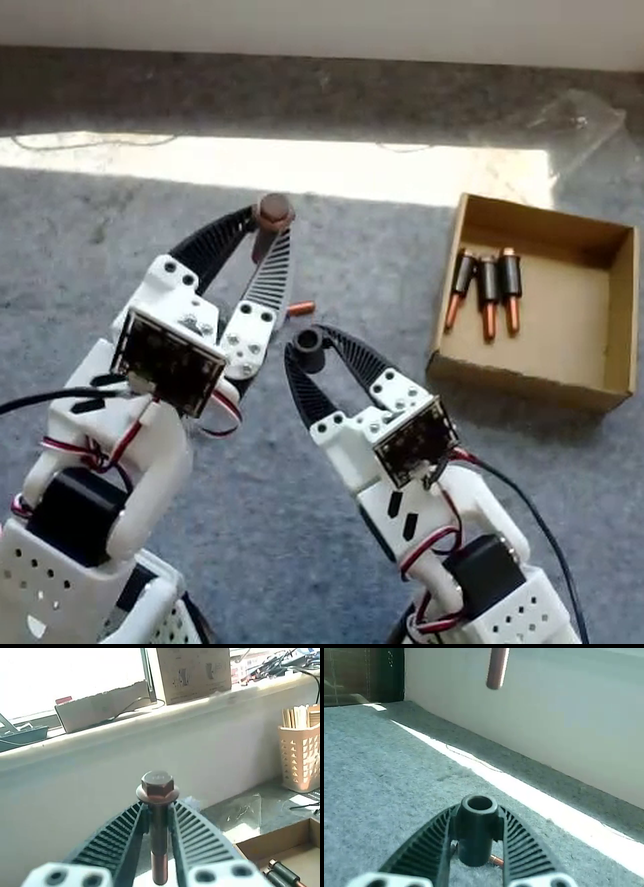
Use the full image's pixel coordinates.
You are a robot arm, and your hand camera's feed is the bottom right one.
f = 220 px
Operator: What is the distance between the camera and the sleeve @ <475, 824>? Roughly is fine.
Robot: 11cm
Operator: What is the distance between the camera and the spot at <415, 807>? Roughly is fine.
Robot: 32cm
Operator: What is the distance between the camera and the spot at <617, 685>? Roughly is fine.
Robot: 40cm
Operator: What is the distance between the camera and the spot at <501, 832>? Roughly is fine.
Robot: 11cm
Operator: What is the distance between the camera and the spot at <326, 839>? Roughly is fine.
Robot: 25cm
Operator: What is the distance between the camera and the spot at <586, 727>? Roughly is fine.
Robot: 45cm
